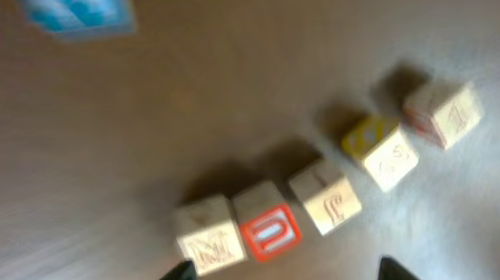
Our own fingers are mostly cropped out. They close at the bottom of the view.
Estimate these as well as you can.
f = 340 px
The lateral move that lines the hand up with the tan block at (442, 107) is 9.1 cm to the right.
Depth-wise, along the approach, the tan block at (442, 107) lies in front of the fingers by 12.2 cm.
